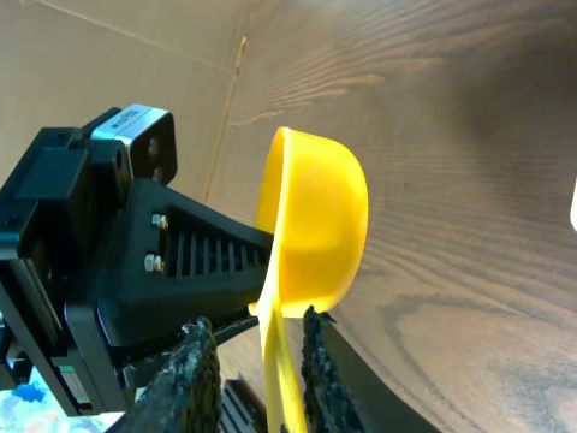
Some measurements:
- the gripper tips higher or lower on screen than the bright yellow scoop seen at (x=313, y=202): Lower
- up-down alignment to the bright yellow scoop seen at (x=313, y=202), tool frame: Up: 2.5 centimeters
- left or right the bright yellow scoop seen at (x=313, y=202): Right
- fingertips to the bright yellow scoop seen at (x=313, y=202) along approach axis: 3.9 centimeters
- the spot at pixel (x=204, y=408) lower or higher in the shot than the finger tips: Lower
